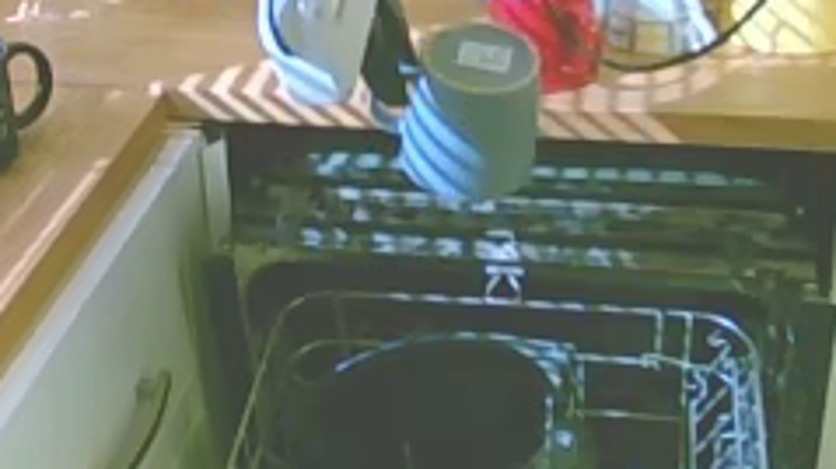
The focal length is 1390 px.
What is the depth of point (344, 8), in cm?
79.5
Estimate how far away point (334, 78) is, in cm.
77.6
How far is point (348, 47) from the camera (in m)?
0.795
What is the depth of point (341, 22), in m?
0.789
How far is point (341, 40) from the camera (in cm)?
78.7
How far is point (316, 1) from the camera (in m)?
0.760
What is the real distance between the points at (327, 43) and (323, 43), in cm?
0.4
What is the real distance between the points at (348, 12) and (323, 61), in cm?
4.5
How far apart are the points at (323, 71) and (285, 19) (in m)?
0.039
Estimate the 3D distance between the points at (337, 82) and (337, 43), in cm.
2.2
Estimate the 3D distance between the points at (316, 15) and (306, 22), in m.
0.009
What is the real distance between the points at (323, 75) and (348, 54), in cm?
2.8
